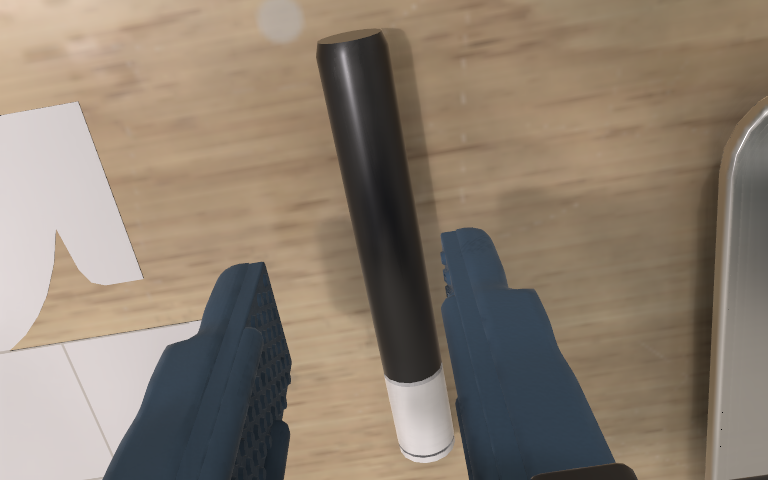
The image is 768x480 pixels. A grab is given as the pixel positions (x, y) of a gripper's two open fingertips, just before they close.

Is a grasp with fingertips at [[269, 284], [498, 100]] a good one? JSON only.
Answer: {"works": true}

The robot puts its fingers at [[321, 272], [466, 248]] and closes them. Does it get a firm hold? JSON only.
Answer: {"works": true}

